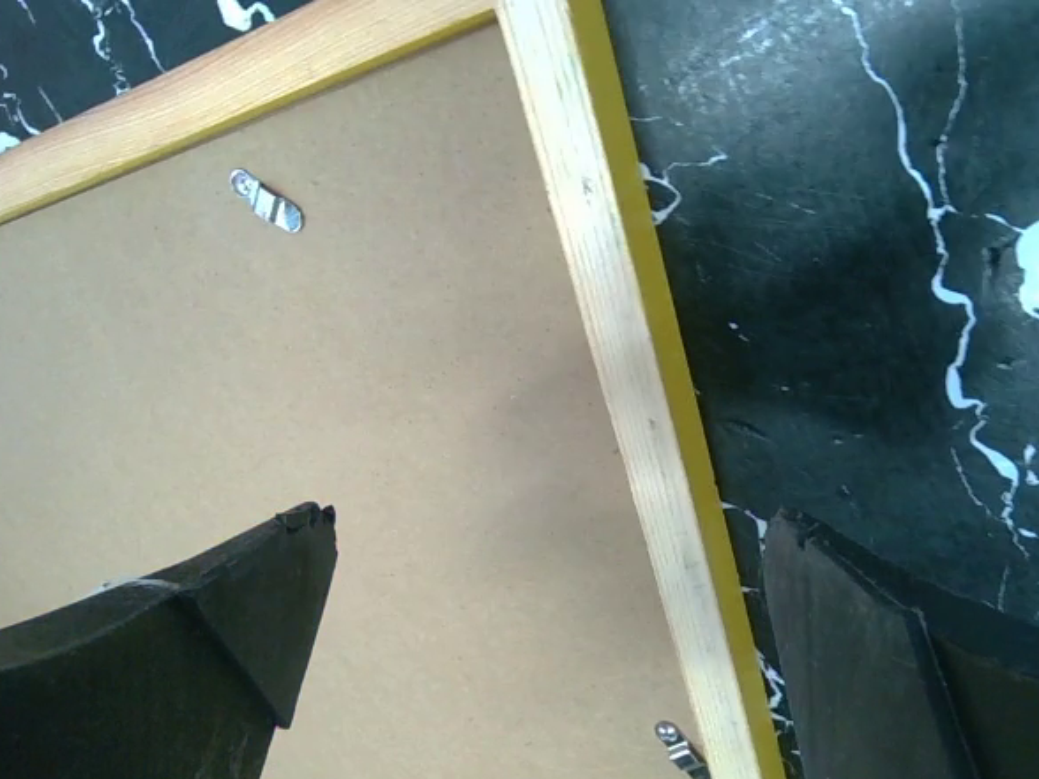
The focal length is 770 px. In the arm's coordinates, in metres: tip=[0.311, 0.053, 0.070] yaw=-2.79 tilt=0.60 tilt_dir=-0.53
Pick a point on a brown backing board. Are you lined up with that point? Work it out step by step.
Brown backing board: at (152, 370)
Going straight down, the gripper lands at: (618, 438)
Offset right in the picture ≈ -0.164 m
Offset up in the picture ≈ -0.005 m (as if seen from straight overhead; perspective puts the point's pixel above the landing spot)
Picture right, in the arm's axes = (cos(yaw), sin(yaw)) = (cos(-2.79), sin(-2.79)) = (-0.939, -0.344)
Picture up, in the arm's axes = (-sin(yaw), cos(yaw)) = (0.344, -0.939)
Move = offset right * picture right + offset up * picture up = -0.164 * (-0.939, -0.344) + (-0.005) * (0.344, -0.939) = (0.152, 0.061) m
Goal = tip + move = (0.311, 0.053) + (0.152, 0.061) = (0.463, 0.114) m
Length of the move = sqrt(0.152^2 + 0.061^2) = 0.164 m
Lined up (within 0.02 m)? 0.164 >= 0.02, so no
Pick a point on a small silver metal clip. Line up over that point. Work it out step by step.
Small silver metal clip: at (276, 211)
Going straight down, the gripper lands at: (618, 438)
Offset right in the picture ≈ -0.100 m
Offset up in the picture ≈ 0.049 m
Picture right, in the arm's axes = (cos(yaw), sin(yaw)) = (cos(-2.79), sin(-2.79)) = (-0.939, -0.344)
Picture up, in the arm's axes = (-sin(yaw), cos(yaw)) = (0.344, -0.939)
Move = offset right * picture right + offset up * picture up = -0.100 * (-0.939, -0.344) + 0.049 * (0.344, -0.939) = (0.111, -0.012) m
Goal = tip + move = (0.311, 0.053) + (0.111, -0.012) = (0.422, 0.041) m
Length of the move = sqrt(0.111^2 + (-0.012)^2) = 0.112 m
Lined up already (within 0.02 m)? 0.112 >= 0.02, so no
